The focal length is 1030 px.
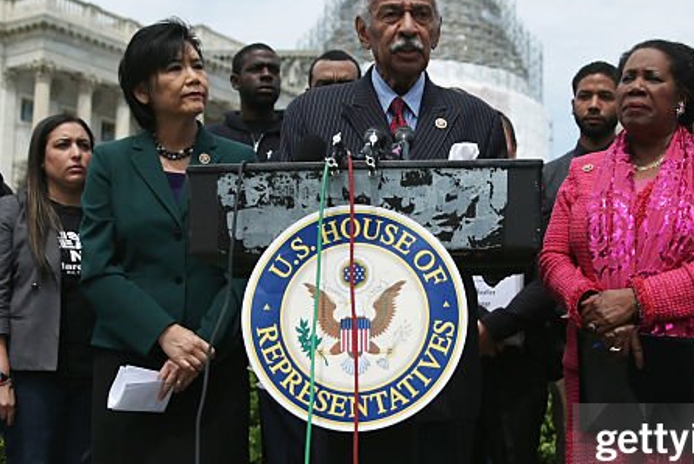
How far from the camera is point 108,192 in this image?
325cm

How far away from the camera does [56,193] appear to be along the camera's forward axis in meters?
4.30

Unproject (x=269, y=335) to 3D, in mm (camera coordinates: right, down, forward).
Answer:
(-152, 207, 2052)

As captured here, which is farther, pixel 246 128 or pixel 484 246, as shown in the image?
pixel 246 128

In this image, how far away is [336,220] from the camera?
6.81ft

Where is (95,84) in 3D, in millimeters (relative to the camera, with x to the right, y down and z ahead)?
(-12216, -7136, 51732)

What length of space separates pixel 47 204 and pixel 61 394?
757 millimetres

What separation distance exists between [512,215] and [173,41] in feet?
5.31

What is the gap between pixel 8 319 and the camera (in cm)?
408

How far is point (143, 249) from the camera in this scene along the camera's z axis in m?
3.21

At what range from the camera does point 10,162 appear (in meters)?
48.4

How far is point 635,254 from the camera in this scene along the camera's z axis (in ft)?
9.92

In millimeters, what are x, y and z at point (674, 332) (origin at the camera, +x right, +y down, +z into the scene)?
(953, 292, 2926)

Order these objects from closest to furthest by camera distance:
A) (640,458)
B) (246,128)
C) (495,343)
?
(640,458) < (495,343) < (246,128)

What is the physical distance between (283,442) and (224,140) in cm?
125

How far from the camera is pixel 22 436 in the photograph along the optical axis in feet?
13.2

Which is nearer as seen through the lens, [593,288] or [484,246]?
[484,246]

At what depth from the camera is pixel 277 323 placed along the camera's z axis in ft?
6.75

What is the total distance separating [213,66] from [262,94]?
49.6 m

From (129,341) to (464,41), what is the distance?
54975 mm

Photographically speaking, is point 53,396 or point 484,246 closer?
point 484,246

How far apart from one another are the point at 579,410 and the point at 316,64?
8.62 ft

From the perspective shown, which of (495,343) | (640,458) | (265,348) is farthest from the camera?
(495,343)
